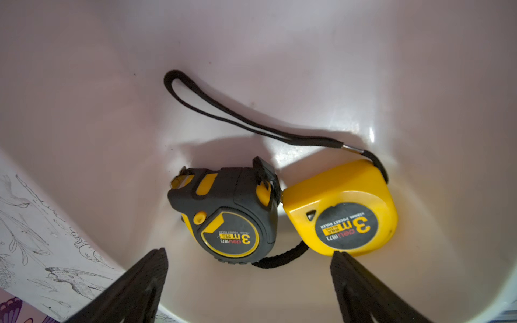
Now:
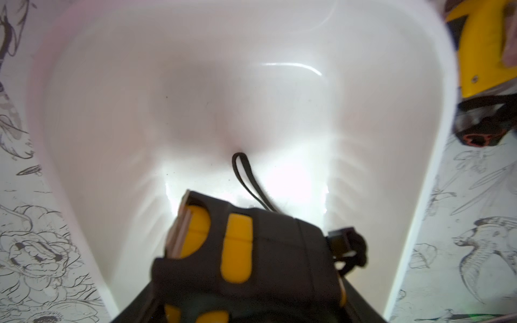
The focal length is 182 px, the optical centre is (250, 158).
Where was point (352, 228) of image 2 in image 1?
moved
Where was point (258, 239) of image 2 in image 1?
moved
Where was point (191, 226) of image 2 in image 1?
moved
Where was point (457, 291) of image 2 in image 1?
out of view
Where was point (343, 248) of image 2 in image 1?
moved
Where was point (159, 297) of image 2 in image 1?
on the gripper
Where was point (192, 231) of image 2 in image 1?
moved
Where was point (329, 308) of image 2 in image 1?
on the gripper
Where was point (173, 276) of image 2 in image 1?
on the gripper
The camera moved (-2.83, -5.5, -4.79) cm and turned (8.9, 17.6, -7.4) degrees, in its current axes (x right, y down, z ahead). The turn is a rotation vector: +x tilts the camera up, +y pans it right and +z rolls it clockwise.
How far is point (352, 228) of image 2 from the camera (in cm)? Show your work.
In image 1: it moved, so can't triangulate
Estimated depth ~ 7.7 cm
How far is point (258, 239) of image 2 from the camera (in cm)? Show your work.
In image 1: it moved, so can't triangulate
Estimated depth ~ 6.6 cm
